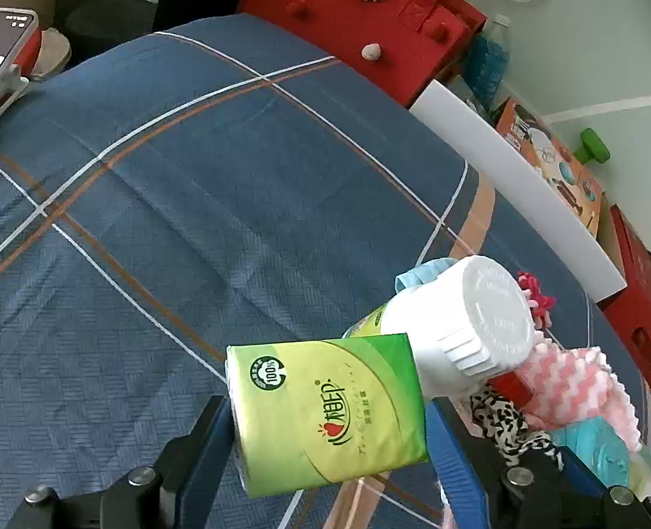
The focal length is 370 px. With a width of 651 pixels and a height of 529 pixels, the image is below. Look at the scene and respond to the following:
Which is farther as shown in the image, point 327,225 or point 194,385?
point 327,225

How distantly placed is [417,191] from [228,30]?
266 millimetres

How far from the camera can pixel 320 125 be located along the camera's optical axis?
0.985ft

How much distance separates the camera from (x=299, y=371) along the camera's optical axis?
0.110 m

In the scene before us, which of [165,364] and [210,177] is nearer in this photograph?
[165,364]

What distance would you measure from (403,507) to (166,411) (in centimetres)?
14.0

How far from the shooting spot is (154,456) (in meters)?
0.139

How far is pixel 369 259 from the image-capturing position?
25.0cm

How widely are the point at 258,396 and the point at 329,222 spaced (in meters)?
0.162

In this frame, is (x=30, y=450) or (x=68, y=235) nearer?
(x=30, y=450)

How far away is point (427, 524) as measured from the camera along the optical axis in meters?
0.175

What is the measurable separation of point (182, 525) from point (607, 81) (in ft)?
2.702

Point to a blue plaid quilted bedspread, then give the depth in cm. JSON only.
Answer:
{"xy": [98, 231], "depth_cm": 17.4}

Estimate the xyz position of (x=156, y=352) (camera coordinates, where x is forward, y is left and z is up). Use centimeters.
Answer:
(16.3, 8.2, -4.1)

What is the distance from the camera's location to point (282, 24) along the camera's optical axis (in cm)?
43.9

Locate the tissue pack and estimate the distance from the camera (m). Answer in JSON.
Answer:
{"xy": [329, 413], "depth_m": 0.105}

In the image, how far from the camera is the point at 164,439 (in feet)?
0.475

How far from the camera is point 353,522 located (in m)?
0.160

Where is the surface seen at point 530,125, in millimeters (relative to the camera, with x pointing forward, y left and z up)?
(508, -325, 232)
